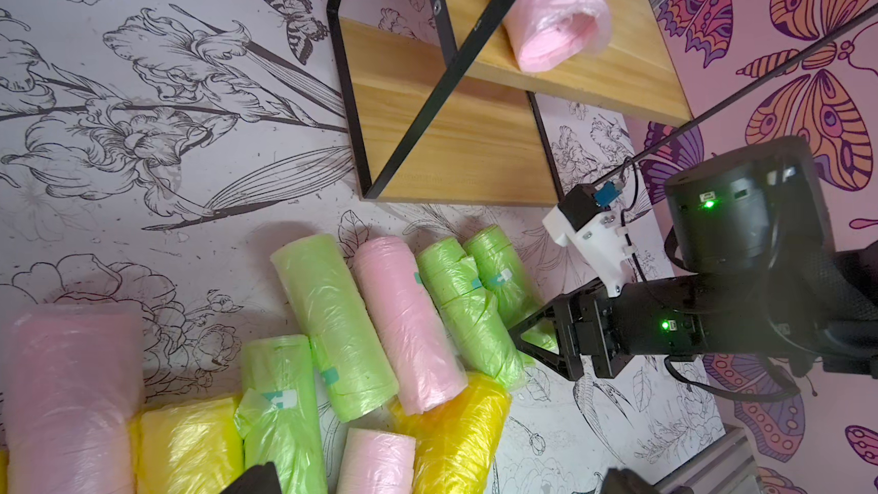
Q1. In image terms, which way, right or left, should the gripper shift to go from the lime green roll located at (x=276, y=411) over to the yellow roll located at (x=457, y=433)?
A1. Right.

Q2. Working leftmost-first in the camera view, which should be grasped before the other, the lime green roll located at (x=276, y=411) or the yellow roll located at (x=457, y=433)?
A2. The lime green roll.

